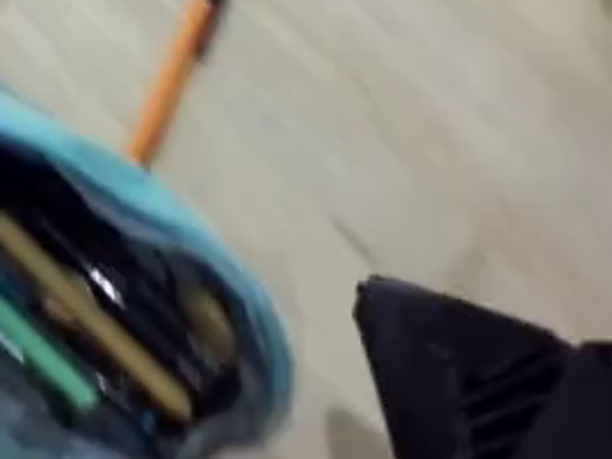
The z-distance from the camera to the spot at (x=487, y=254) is 393mm.
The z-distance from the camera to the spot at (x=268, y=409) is 297mm.
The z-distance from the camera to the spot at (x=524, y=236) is 399mm.
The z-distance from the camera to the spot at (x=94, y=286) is 330mm.
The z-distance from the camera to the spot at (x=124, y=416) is 304mm.
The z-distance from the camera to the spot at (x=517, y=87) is 429mm.
